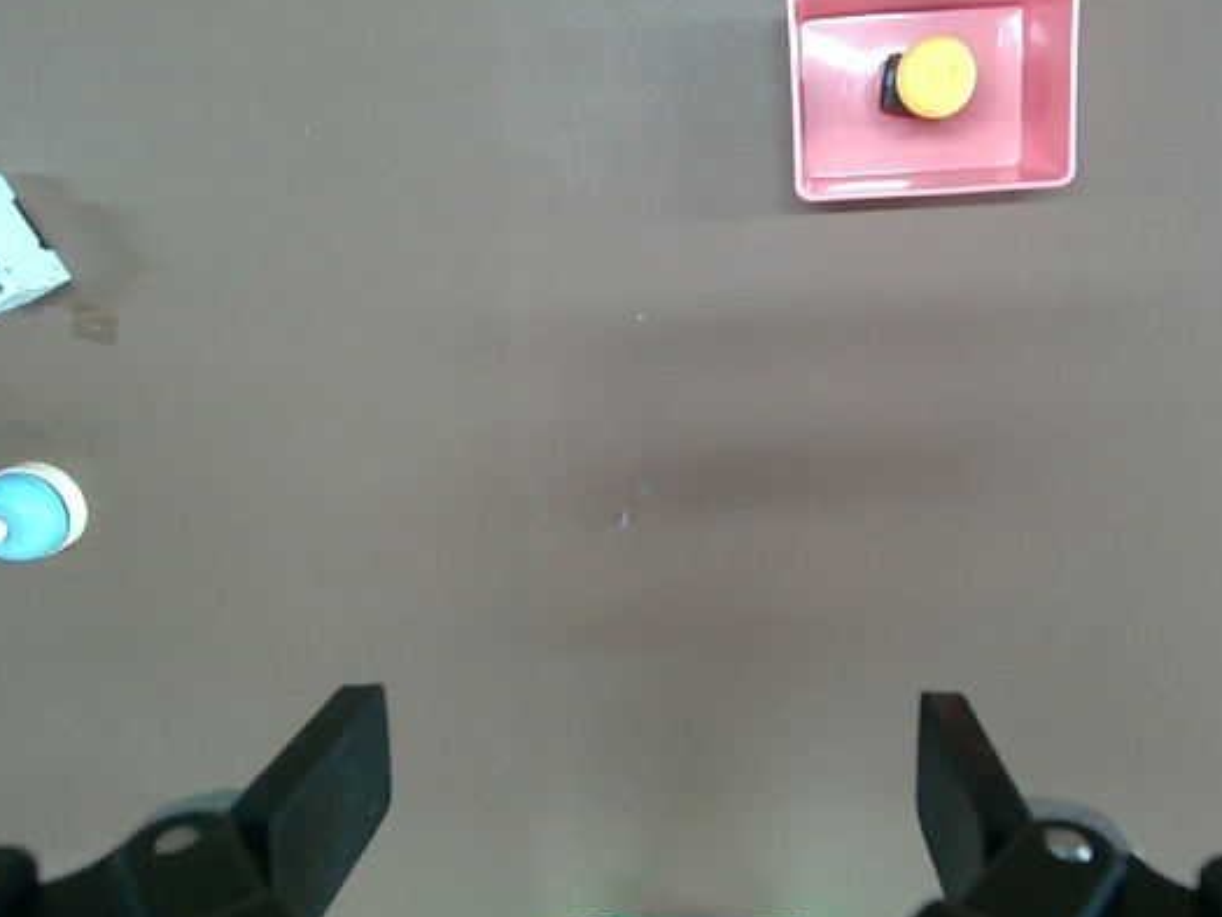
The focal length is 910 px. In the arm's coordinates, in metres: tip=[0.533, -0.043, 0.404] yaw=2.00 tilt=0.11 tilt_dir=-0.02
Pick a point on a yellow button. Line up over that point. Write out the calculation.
Yellow button: at (936, 73)
Where the gripper would land: (729, 340)
Offset right in the image ≈ 0.105 m
Offset up in the image ≈ 0.147 m
Image right, in the arm's axes = (cos(yaw), sin(yaw)) = (cos(2.00), sin(2.00)) = (-0.416, 0.909)
Image up, in the arm's axes = (-sin(yaw), cos(yaw)) = (-0.909, -0.416)
Move = offset right * image right + offset up * image up = 0.105 * (-0.416, 0.909) + 0.147 * (-0.909, -0.416) = (-0.177, 0.034) m
Target = tip + move = (0.533, -0.043) + (-0.177, 0.034) = (0.356, -0.009) m
Distance to move = sqrt((-0.177)^2 + 0.034^2) = 0.180 m
Lined up before the move (within 0.02 m)? 0.180 >= 0.02, so no
